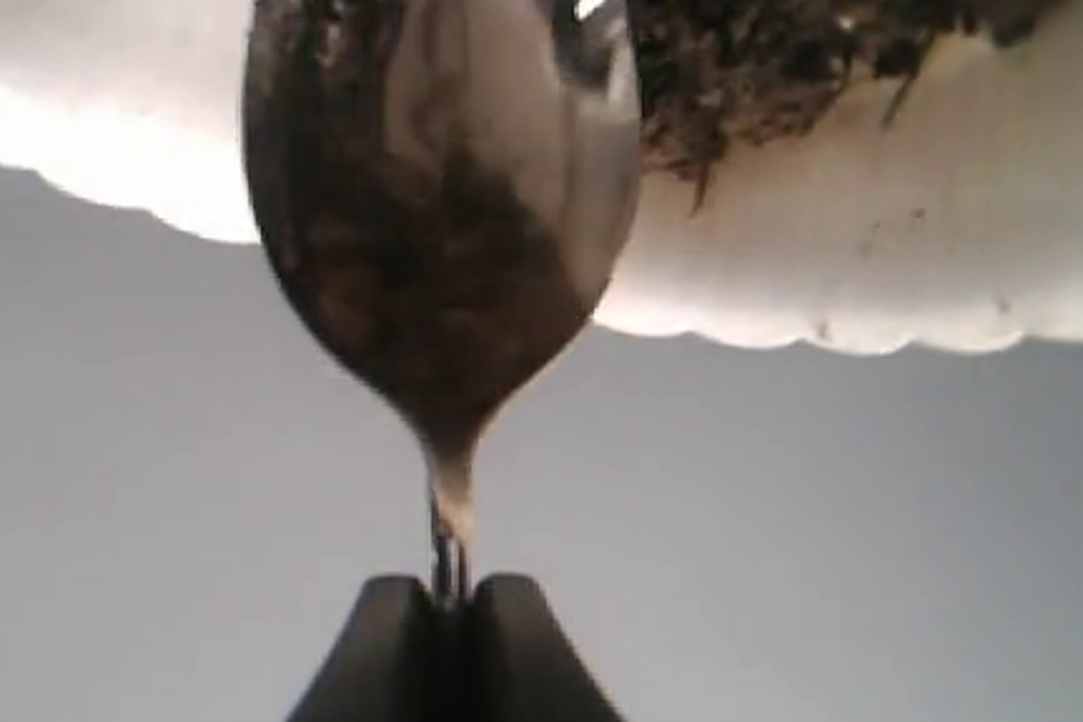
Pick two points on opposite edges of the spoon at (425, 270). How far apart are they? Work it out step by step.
True size ≈ 3.0 cm
Endpoints: (274, 270), (612, 270)
Size in pixels = 612 − 274 = 338 px
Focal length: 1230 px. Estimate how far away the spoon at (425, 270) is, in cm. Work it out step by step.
Distance from the camera = focal length × true size ÷ size in pixels = 1230 × 3.0 ÷ 338 = 10.9 cm
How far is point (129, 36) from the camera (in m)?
0.142
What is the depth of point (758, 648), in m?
0.636
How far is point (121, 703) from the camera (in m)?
0.572
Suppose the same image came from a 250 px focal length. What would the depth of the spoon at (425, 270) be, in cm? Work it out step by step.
Distance from the camera = focal length × true size ÷ size in pixels = 250 × 3.0 ÷ 338 = 2.2 cm
